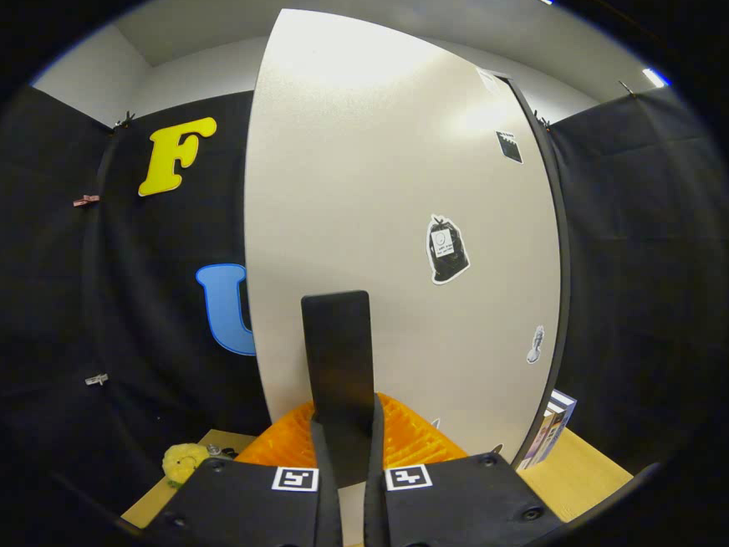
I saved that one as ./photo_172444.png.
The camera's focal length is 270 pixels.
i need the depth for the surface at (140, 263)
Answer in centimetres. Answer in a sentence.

It's 60.5 cm away.

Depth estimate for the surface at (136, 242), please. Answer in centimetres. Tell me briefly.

Roughly 60.2 cm from the viewpoint.

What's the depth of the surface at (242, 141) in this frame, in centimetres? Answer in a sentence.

The depth is 65.6 cm.

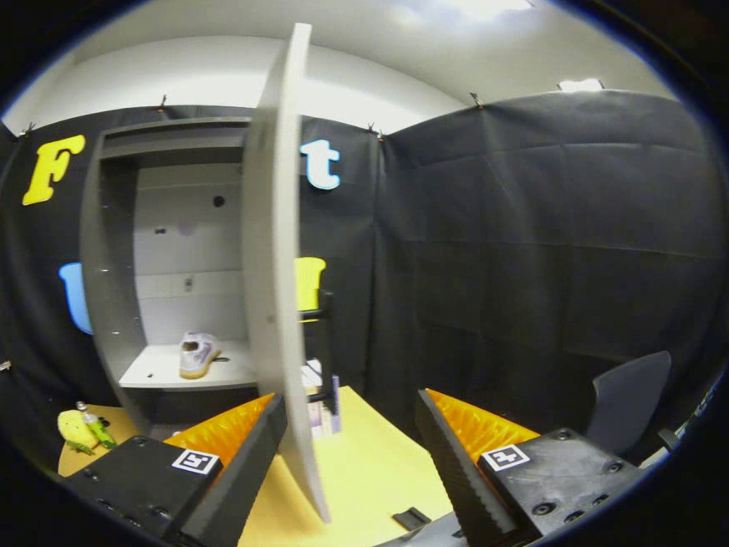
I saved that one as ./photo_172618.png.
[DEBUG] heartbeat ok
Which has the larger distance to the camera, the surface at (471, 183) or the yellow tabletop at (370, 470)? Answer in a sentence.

My answer is the surface at (471, 183).

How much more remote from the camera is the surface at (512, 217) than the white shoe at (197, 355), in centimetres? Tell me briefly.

Just about 22.0 cm.

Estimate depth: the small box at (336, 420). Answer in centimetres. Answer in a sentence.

It's roughly 69.0 cm from the lens.

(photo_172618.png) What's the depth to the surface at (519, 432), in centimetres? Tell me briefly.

8.2 cm from the camera.

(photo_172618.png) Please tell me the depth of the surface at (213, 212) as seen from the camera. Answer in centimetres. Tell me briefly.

About 67.6 cm.

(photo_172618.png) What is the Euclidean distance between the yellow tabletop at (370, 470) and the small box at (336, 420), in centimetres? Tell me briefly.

About 21.1 cm apart.

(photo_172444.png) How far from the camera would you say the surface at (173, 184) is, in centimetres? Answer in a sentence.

The camera is 62.3 cm from the surface at (173, 184).

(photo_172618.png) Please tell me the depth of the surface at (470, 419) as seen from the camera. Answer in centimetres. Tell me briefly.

Around 10.2 cm.

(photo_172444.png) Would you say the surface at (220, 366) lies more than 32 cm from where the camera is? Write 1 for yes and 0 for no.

1

